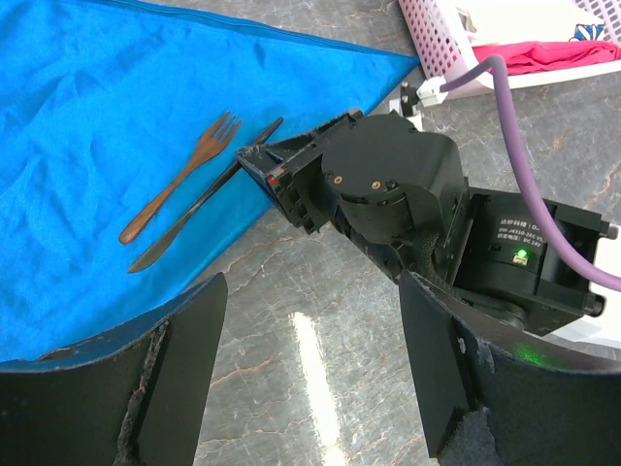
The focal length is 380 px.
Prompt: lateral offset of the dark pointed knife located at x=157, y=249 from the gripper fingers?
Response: 14.2 cm to the left

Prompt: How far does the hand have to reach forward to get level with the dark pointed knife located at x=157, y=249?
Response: roughly 12.9 cm

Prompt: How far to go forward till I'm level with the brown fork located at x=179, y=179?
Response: roughly 19.2 cm

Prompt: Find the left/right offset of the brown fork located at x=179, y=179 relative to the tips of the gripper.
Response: 12.8 cm to the left

